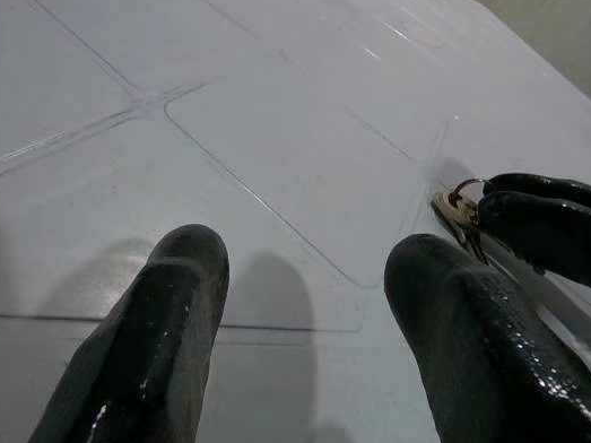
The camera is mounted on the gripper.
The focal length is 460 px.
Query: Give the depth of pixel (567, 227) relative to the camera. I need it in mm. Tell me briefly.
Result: The camera is separated from pixel (567, 227) by 184mm.
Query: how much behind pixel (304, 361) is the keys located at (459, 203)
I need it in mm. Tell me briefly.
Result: Behind pixel (304, 361), at a greater camera distance, sits the keys located at (459, 203), by 97mm.
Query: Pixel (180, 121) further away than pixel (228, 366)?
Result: yes
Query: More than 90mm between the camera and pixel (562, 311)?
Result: yes
